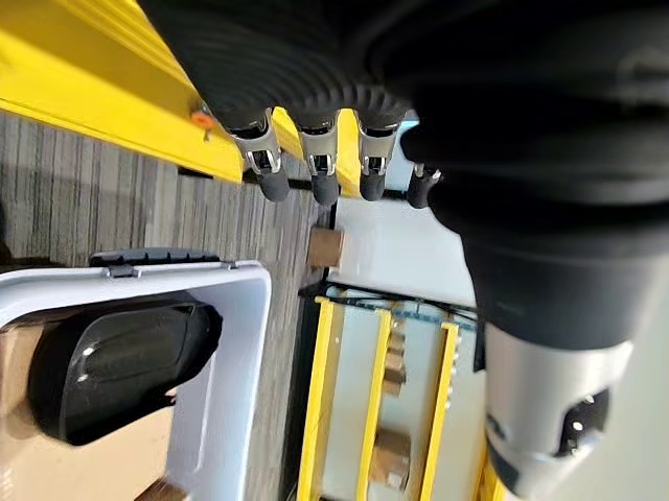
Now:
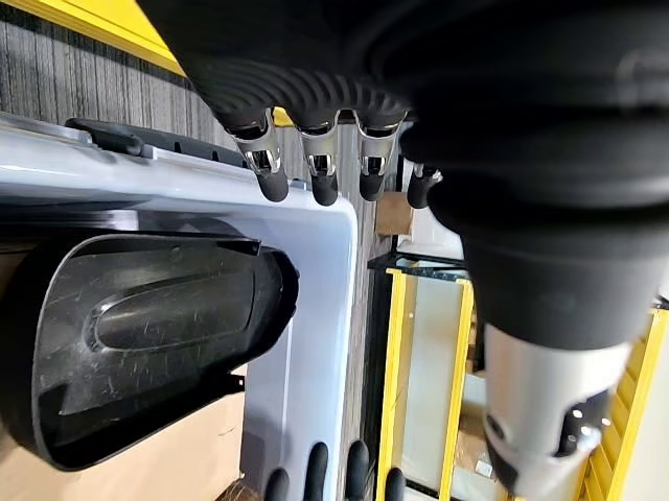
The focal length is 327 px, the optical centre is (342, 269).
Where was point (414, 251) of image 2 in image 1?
[343, 281]
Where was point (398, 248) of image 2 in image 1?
[329, 278]
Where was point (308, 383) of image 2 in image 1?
[222, 407]
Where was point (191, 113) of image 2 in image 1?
[137, 170]
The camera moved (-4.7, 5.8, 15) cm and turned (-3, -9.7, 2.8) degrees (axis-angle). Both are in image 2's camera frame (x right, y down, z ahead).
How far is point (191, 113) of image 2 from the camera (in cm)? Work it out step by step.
Same point in image 1: (137, 170)
Lens distortion: small
Without the rotation = (137, 170) rotated by (3, 9.7, -2.8) degrees = (200, 169)
Parallax in y = 169 - 113 = 56 px
Pixels from centre = 169 - 269 = -100 px
Depth = (focal length * move down - pixels from centre * move ahead) / parallax = (327 * 5.8 - (-100) * 15) / 56 = (1896.6 - (-1500)) / 56 = 3396.6 / 56 = 60.7 cm
